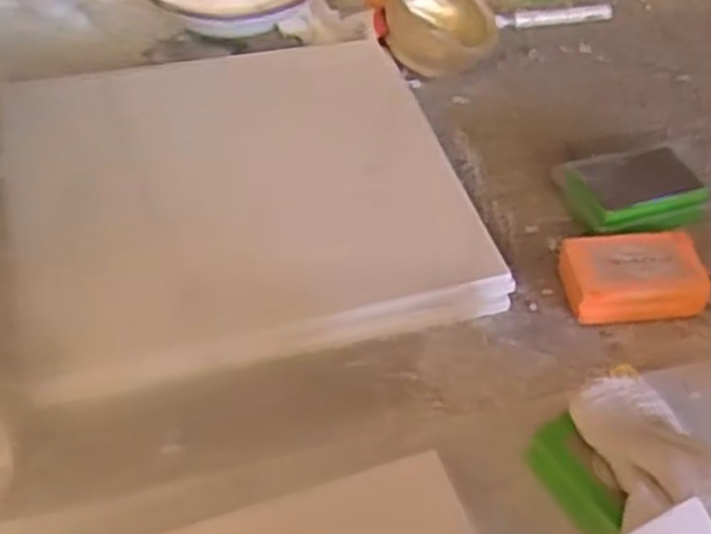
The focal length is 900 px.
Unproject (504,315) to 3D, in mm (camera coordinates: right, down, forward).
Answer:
(101, 33, 608)

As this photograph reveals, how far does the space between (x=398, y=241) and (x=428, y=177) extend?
76mm

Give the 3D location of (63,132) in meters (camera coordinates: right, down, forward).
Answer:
(-0.198, -0.092, 0.659)

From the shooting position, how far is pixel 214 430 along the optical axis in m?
0.534

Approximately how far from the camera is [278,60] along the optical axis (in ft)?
2.518

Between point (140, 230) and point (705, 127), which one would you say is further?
point (705, 127)

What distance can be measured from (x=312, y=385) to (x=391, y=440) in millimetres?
59

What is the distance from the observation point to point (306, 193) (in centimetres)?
65.3

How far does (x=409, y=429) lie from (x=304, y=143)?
0.248 metres

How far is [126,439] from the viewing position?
0.523 metres

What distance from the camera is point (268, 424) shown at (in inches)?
21.33

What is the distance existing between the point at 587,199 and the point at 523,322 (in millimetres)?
112

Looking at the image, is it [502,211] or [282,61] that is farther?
[282,61]

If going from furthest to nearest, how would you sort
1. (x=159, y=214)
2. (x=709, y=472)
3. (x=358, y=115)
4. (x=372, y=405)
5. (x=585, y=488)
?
(x=358, y=115) → (x=159, y=214) → (x=372, y=405) → (x=585, y=488) → (x=709, y=472)

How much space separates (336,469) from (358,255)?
149 mm

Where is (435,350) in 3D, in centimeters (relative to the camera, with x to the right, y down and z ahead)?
(5.2, 5.5, 58.7)

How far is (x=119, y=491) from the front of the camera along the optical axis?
51.0 centimetres

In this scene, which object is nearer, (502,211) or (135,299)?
(135,299)

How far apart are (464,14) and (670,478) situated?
1.616 feet

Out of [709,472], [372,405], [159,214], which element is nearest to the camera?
[709,472]

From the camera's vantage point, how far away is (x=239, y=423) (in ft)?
1.767

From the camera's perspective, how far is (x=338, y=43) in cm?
80.7

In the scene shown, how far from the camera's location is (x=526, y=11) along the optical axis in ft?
2.827
